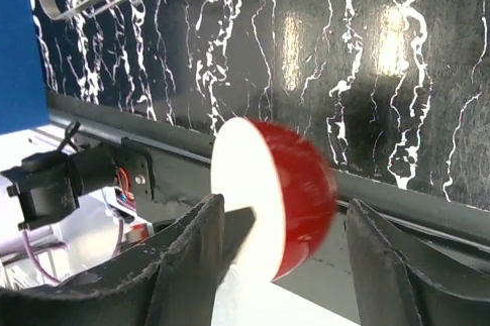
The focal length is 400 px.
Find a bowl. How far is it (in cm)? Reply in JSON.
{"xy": [297, 197], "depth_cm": 23.6}
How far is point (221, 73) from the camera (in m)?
0.420
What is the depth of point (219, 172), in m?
0.312
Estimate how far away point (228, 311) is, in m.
0.541
